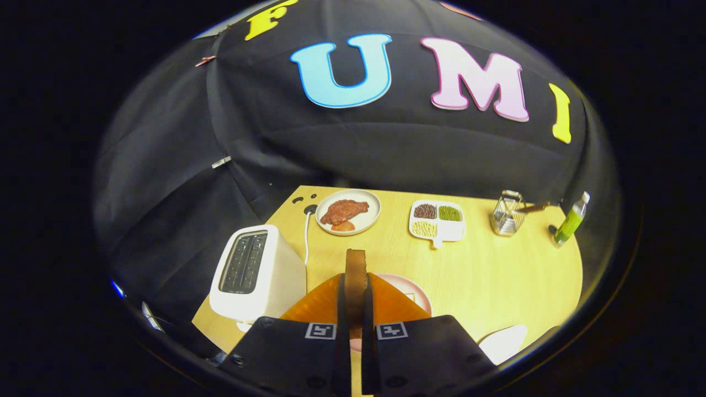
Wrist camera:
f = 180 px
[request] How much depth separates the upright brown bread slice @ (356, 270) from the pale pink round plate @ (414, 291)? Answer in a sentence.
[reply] My estimate is 17.4 cm.
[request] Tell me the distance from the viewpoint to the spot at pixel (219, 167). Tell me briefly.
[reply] Depth: 66.4 cm.
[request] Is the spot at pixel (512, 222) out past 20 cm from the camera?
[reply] yes
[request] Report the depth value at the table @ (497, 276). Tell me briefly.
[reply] Roughly 28.9 cm.
